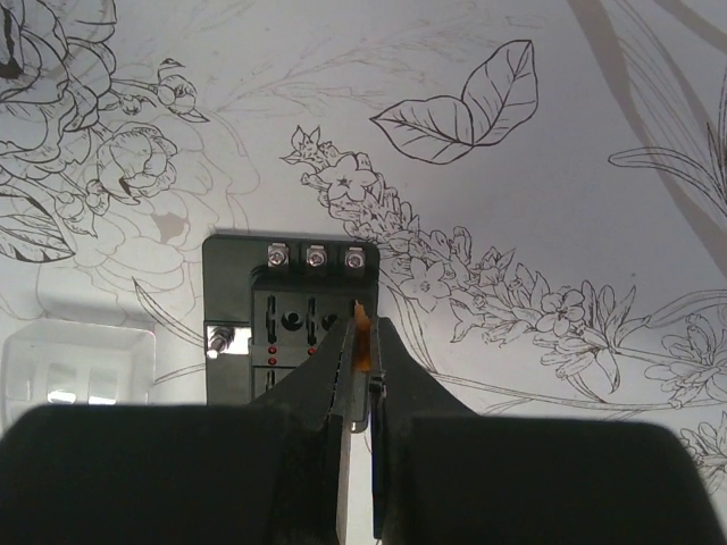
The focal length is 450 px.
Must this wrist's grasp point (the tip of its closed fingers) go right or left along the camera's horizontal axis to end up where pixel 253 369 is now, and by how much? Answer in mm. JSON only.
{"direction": "left", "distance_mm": 38}

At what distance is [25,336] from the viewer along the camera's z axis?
180mm

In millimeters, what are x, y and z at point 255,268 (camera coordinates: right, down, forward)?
(-45, -3, 177)

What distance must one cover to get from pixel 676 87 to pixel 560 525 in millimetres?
200

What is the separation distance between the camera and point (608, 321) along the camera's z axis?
19.5 centimetres

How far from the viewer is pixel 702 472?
0.217 meters

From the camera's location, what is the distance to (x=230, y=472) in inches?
1.23

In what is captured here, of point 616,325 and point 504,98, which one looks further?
point 616,325

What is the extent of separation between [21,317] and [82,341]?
0.028 meters

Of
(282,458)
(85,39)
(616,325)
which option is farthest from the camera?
(616,325)

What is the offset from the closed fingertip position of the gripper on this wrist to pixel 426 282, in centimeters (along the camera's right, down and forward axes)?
(3.0, -1.5, 3.8)

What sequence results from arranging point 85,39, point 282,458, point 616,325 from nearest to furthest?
point 282,458 < point 85,39 < point 616,325

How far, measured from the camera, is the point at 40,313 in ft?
0.601

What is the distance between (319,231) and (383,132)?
0.046 meters

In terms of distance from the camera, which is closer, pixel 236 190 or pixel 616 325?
pixel 236 190

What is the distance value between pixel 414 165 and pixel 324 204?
39 millimetres

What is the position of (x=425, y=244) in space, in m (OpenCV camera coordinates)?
(0.024, -0.013, 0.183)

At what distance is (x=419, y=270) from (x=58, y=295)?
0.149m

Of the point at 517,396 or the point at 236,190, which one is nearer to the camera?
the point at 236,190

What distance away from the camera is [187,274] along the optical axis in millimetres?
182

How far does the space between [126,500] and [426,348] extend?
0.170 meters

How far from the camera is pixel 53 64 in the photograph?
0.161m

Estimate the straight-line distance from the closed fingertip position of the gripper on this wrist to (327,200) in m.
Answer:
0.056

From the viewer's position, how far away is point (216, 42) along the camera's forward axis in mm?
161

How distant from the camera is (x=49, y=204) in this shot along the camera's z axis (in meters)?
0.173

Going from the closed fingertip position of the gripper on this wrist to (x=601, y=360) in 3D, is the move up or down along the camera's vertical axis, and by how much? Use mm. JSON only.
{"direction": "down", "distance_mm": 20}

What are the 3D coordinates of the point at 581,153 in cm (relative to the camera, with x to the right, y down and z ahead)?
(8.5, -4.8, 17.7)
